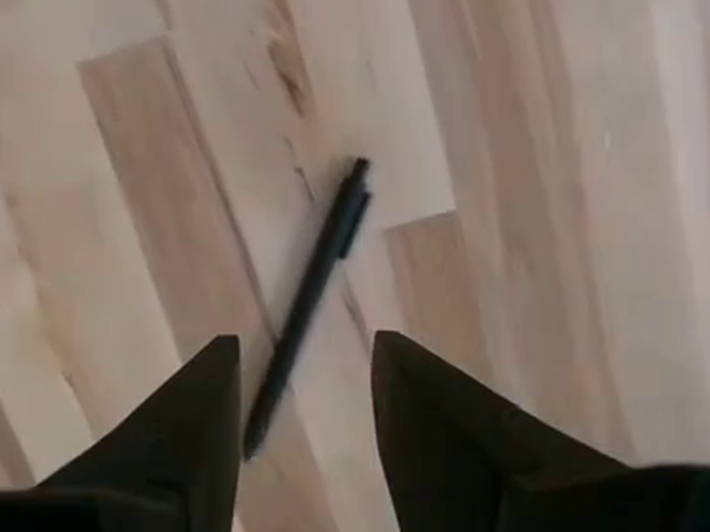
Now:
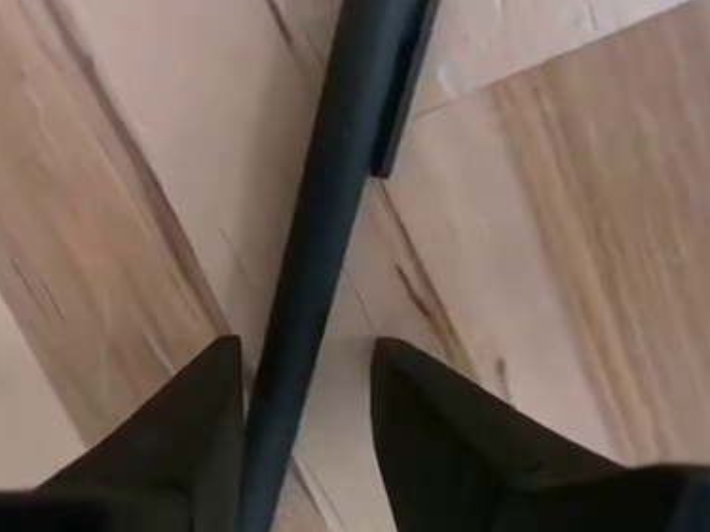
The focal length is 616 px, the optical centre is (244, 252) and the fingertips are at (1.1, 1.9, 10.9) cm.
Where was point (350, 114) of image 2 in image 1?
[336, 235]
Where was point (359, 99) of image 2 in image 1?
[340, 231]
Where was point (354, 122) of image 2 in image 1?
[337, 238]
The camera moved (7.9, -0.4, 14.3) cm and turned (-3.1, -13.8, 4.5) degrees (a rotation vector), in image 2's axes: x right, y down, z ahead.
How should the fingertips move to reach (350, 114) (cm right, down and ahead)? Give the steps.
Match in image 1: (336, 235)
Lens distortion: small
Corrected for the turn = (336, 235) rotated by (3.1, 13.8, -4.5) degrees = (494, 185)
Parallax in x = 494 - 350 = 144 px
Pixels from centre = 494 - 244 = 250 px
Depth = (focal length × move right - pixels from centre × move ahead) / parallax = (616 × 7.9 - 250 × 14.3) / 144 = (4866.4 - 3575) / 144 = 1291.4 / 144 = 9.0 cm
Right of the camera = (x - centre x) × depth / focal length = (350 - 244) × 9.0 / 616 = 1.5 cm
Down from the camera = (y - centre y) × depth / focal length = (114 - 252) × 9.0 / 616 = -2.0 cm
Offset = (right, down, depth) - fingertips = (1.5, -2.0, 9.0) - (1.1, 1.9, 10.9) = (0.4, -3.9, -1.9) cm
Would closing now pinch that exact spot? no
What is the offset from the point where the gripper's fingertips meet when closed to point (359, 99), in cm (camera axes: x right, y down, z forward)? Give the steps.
Match in image 1: (340, 231)
Lens distortion: small
Corrected for the turn = (340, 231) rotated by (3.1, 13.8, -4.5) degrees = (498, 181)
Parallax in x = 498 - 359 = 139 px
Pixels from centre = 498 - 244 = 254 px
Depth = (focal length × move right - pixels from centre × move ahead) / parallax = (616 × 7.9 - 254 × 14.3) / 139 = (4866.4 - 3632.2) / 139 = 1234.2 / 139 = 8.9 cm
Right of the camera = (x - centre x) × depth / focal length = (359 - 244) × 8.9 / 616 = 1.7 cm
Down from the camera = (y - centre y) × depth / focal length = (99 - 252) × 8.9 / 616 = -2.2 cm
Offset = (right, down, depth) - fingertips = (1.7, -2.2, 8.9) - (1.1, 1.9, 10.9) = (0.6, -4.1, -2.0) cm
Would closing now pinch that exact spot? no
